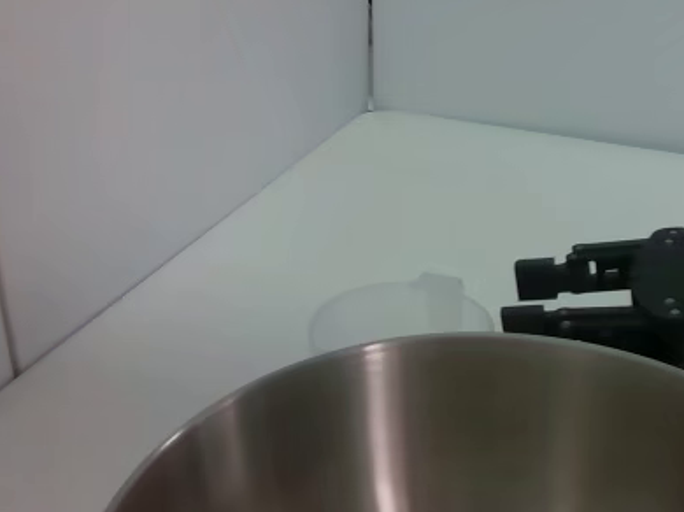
The cup at column 397, row 320 — depth? Report lengths in centimeters. Answer: 55.5
Check whether pixel column 444, row 56 lies at a greater depth than pixel column 85, row 183. True or false? Answer: True
What's the z-distance of pixel column 623, row 428 from the camera? Report lengths in centimeters. Answer: 37.0
At what distance from the camera does pixel column 428, row 483 appear? Report lengths in centimeters. Answer: 38.7
Work out how far pixel column 6, row 400 is from the camera's viewpoint. Report lengths in centimeters. Answer: 50.0
Tell me which of pixel column 448, row 481 and pixel column 4, row 192 is more distant from the lens. Answer: pixel column 4, row 192
What is the true 3D distance from the cup at column 397, row 320 to pixel column 85, row 183? Report lengths in centimeters. Answer: 16.9
Compute the norm of the vector from pixel column 6, row 400 to pixel column 623, row 428. Report lengths in centimeters. Answer: 28.3
